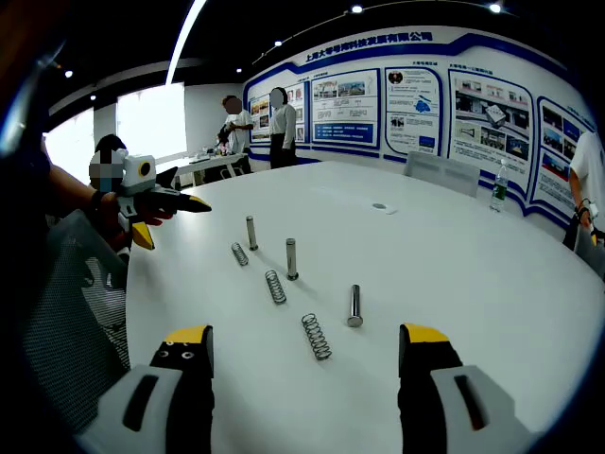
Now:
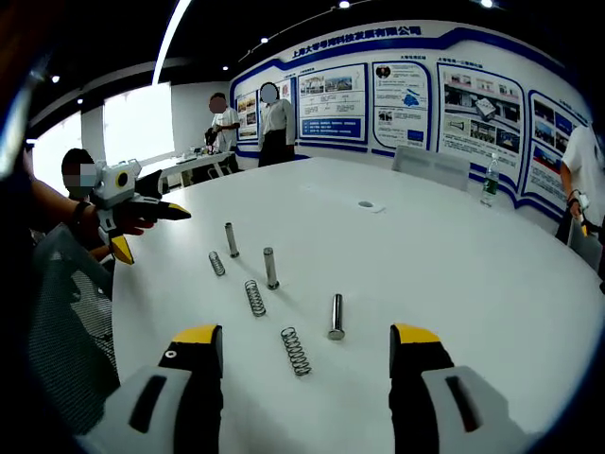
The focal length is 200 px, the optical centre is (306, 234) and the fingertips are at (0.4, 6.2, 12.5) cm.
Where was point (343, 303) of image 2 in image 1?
[360, 293]
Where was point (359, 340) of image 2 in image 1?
[375, 329]
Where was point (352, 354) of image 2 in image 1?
[369, 341]
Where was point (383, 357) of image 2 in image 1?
[393, 354]
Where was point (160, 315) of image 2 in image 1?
[179, 303]
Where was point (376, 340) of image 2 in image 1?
[389, 333]
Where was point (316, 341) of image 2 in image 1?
[335, 328]
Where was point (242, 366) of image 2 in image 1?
[261, 352]
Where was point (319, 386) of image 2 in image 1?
[337, 371]
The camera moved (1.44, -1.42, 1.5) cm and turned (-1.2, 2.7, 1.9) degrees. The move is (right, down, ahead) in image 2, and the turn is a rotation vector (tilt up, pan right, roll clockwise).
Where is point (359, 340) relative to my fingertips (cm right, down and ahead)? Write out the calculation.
In image 1: (375, 329)
Lens distortion: too large to triangulate
Depth by eye ≈ 18.0 cm
Right of the camera ≈ 5.5 cm
Down from the camera ≈ 11.0 cm
From the fingertips = (right, down, depth) − fingertips = (5.5, 11.0, 18.0) − (0.4, 6.2, 12.5) = (5.1, 4.8, 5.5) cm
Would closing now pinch that exact spot? no
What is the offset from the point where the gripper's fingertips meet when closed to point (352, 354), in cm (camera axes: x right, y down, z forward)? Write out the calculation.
In image 1: (369, 341)
Lens distortion: too large to triangulate
Depth by eye ≈ 16.7 cm
Right of the camera ≈ 4.5 cm
Down from the camera ≈ 11.8 cm
From the fingertips = (right, down, depth) − fingertips = (4.5, 11.8, 16.7) − (0.4, 6.2, 12.5) = (4.1, 5.6, 4.2) cm
Would closing now pinch that exact spot? no
